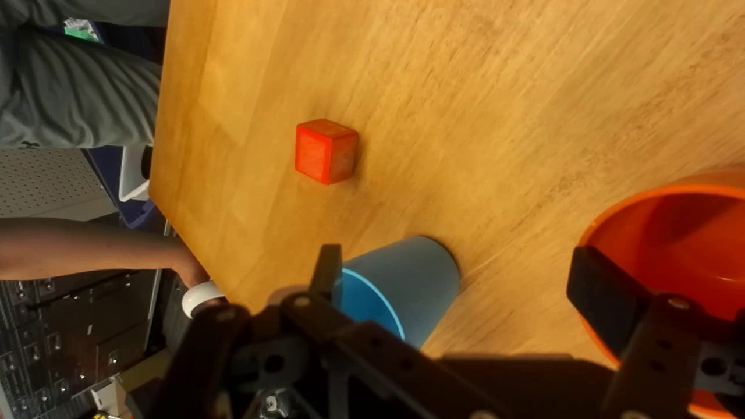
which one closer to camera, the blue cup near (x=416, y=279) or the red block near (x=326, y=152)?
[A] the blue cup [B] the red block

[A]

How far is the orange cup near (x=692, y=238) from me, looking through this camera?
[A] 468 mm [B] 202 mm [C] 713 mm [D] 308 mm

[B]

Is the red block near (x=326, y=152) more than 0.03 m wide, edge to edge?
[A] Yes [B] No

[A]

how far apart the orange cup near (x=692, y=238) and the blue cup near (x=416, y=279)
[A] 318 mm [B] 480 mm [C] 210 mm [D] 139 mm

[D]

